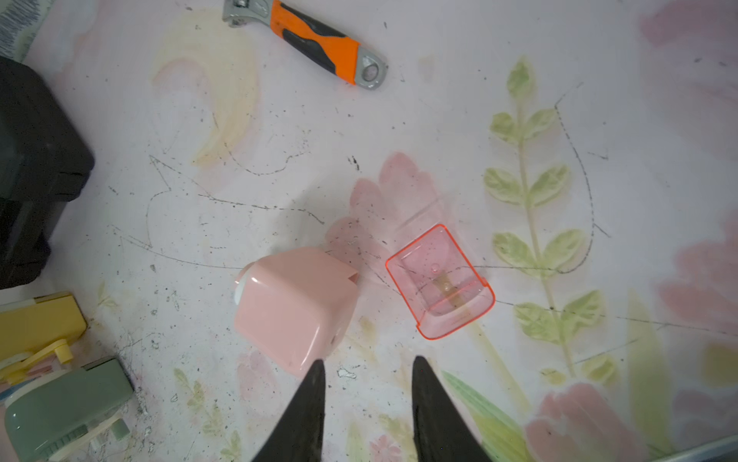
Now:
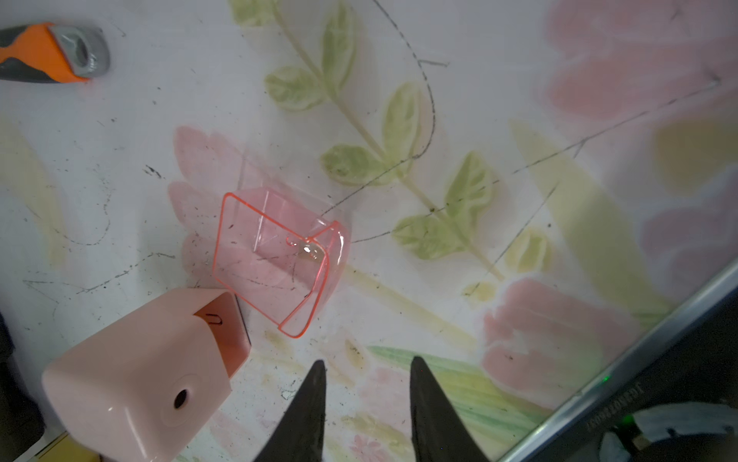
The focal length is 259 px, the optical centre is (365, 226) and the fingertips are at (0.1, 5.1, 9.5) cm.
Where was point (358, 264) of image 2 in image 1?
[475, 311]
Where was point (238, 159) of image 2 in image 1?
[432, 197]
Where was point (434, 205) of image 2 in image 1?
[555, 306]
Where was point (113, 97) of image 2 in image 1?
[362, 104]
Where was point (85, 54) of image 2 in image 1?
[375, 77]
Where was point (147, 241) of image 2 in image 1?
[307, 199]
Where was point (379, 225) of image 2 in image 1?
[509, 296]
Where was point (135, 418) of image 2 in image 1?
[318, 337]
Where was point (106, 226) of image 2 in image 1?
[278, 169]
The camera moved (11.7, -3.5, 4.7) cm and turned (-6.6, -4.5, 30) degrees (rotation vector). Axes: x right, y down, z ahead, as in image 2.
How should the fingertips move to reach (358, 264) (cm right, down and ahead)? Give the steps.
Same point in image 1: (475, 311)
Lens distortion: small
Corrected for the turn = (475, 311) rotated by (6.6, 4.5, -30) degrees = (518, 211)
Shift in x = 518 - 358 = 160 px
Pixels from centre = 518 - 365 = 153 px
Depth = (focal length * move right - pixels from centre * move ahead) / shift = (259 * 11.7 - 153 * 4.7) / 160 = (3030.3 - 719.1) / 160 = 2311.2 / 160 = 14.4 cm
Right of the camera = (x - centre x) * depth / focal length = (358 - 365) * 14.4 / 259 = -0.4 cm
Down from the camera = (y - centre y) * depth / focal length = (264 - 226) * 14.4 / 259 = 2.1 cm
From the fingertips = (right, down, depth) - fingertips = (-0.4, 2.1, 14.4) - (0.1, 5.1, 9.5) = (-0.5, -3.0, 4.9) cm
Between the fingers? no
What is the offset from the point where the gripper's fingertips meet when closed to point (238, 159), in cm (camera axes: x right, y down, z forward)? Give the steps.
Same point in image 1: (432, 197)
Lens distortion: small
Corrected for the turn = (432, 197) rotated by (6.6, 4.5, -30) degrees = (423, 130)
Shift in x = 423 - 238 = 185 px
Pixels from centre = 423 - 365 = 58 px
Depth = (focal length * move right - pixels from centre * move ahead) / shift = (259 * 11.7 - 58 * 4.7) / 185 = (3030.3 - 272.6) / 185 = 2757.7 / 185 = 14.9 cm
Right of the camera: about -7.3 cm
Down from the camera: about -3.6 cm
From the fingertips = (right, down, depth) - fingertips = (-7.3, -3.6, 14.9) - (0.1, 5.1, 9.5) = (-7.4, -8.7, 5.4) cm
Between the fingers? no
